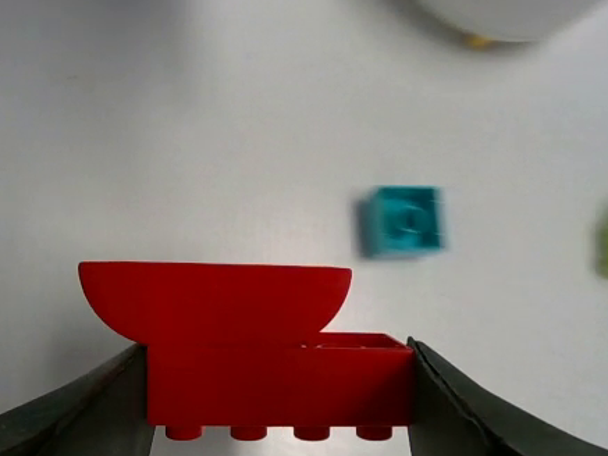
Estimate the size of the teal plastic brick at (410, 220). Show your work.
Physical size ≈ 3.6 cm
Edge pixels: (364, 223), (439, 219)
Size in the image = √((439 - 364)² + (223 - 219)²) = 75 px
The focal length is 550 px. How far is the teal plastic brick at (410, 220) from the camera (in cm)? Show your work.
Depth = focal length × physical size / size in the image = 550 × 3.6 / 75 = 26.4 cm
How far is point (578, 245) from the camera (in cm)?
30.8
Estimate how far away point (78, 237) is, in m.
0.241
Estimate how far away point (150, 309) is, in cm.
12.7
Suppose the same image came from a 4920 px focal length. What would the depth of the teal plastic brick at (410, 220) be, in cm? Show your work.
Depth = focal length × physical size / size in the image = 4920 × 3.6 / 75 = 236.2 cm
